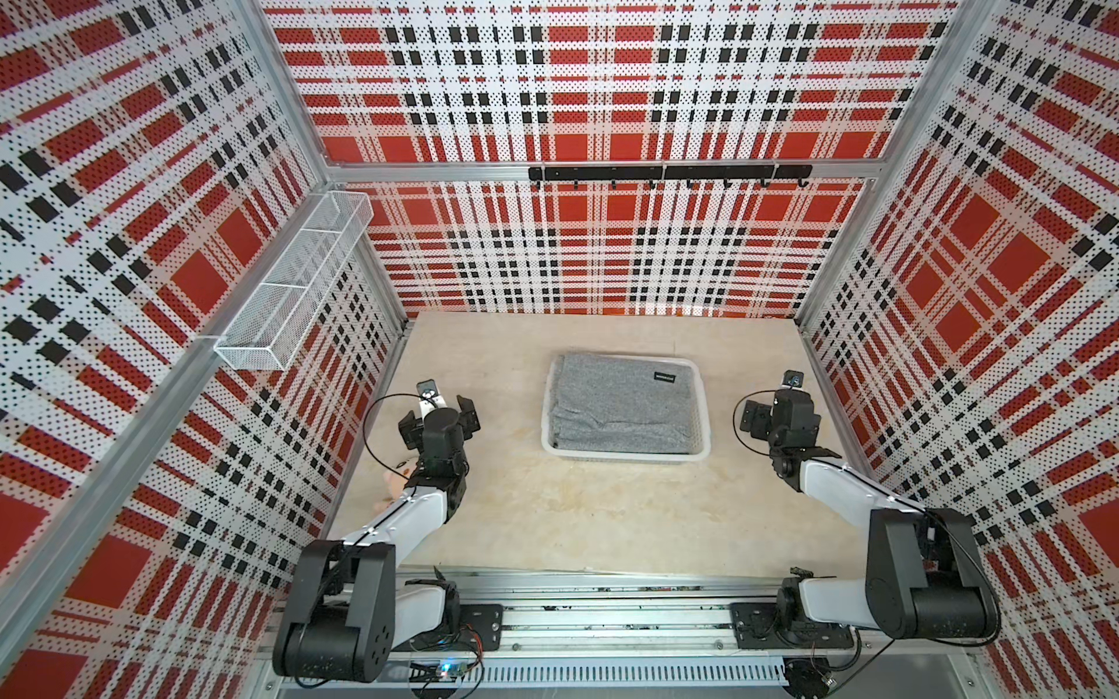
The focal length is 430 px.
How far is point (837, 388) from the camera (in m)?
1.135
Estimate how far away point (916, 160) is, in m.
0.863
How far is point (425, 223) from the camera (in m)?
1.044
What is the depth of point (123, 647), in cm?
52.1
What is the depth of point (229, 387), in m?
0.681
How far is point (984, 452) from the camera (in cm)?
71.9
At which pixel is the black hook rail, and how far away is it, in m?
(574, 175), 0.906 m
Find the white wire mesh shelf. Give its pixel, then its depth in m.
(268, 331), 0.701 m
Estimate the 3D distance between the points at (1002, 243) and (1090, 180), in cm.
12.9
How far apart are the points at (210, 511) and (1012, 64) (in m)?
1.413
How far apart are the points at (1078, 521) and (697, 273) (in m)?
0.840
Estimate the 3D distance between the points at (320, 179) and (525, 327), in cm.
57.7
